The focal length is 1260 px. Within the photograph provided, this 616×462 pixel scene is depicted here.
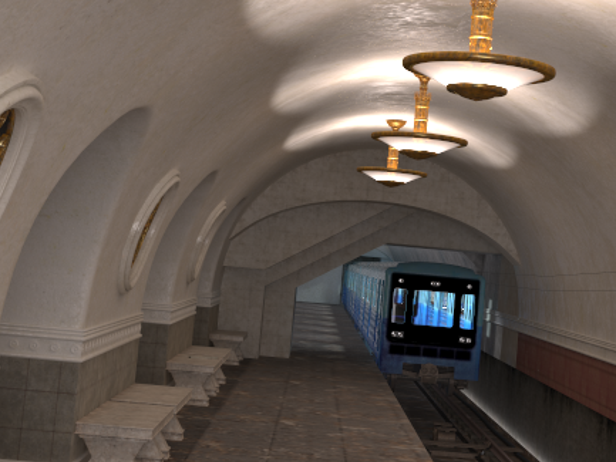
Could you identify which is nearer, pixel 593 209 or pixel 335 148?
pixel 593 209

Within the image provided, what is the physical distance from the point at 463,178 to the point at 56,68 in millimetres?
16754

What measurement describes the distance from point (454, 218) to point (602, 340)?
643 centimetres

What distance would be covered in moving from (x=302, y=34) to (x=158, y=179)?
6.82 ft

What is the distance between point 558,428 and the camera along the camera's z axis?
1955 centimetres

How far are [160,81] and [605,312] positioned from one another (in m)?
9.60

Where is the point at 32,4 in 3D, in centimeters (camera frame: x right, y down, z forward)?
(-112, -92, 511)

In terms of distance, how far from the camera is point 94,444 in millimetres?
10128

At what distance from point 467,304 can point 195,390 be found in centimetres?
1197

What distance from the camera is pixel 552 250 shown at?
19.1 m

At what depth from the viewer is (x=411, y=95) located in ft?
49.9

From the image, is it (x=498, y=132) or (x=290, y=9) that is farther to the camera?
(x=498, y=132)

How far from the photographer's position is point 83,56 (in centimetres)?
630

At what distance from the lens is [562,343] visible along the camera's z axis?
19.1 m

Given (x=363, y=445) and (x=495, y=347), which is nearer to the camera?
(x=363, y=445)

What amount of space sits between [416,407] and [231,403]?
12.8 metres

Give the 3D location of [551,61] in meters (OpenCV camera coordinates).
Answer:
(2.17, -1.50, 11.09)

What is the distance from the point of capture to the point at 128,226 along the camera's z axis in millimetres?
10901

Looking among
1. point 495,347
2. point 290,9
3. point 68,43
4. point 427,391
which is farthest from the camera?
point 427,391

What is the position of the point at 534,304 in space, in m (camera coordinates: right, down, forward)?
(3.89, 1.26, 21.74)

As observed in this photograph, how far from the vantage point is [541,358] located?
68.5 feet

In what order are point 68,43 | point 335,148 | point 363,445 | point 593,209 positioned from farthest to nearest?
1. point 335,148
2. point 593,209
3. point 363,445
4. point 68,43

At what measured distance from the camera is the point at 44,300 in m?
10.0
